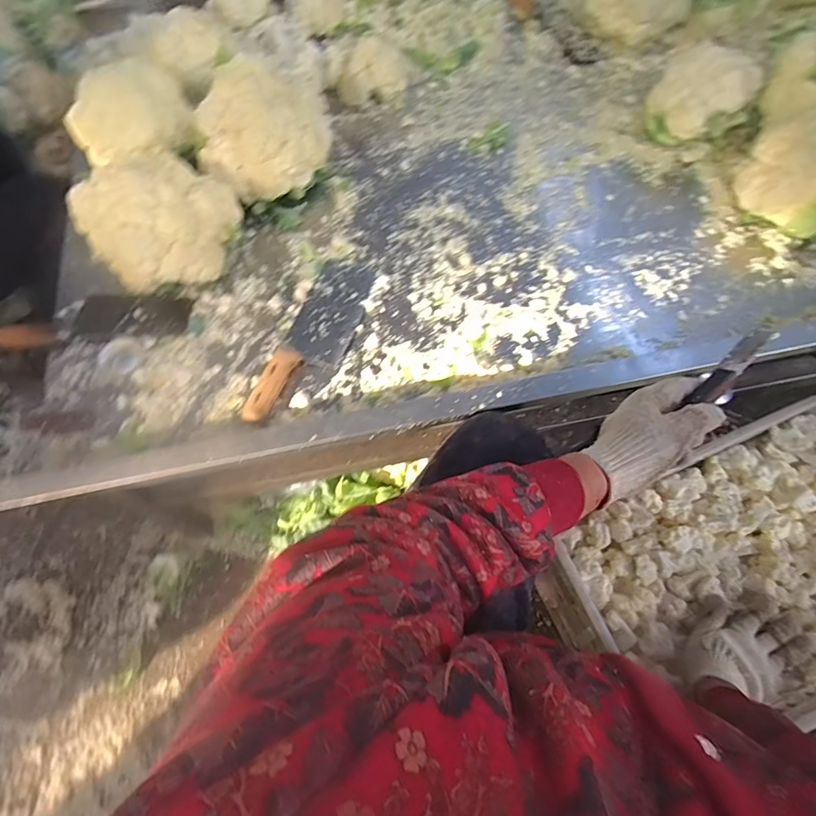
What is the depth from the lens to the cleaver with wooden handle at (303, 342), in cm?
66.8
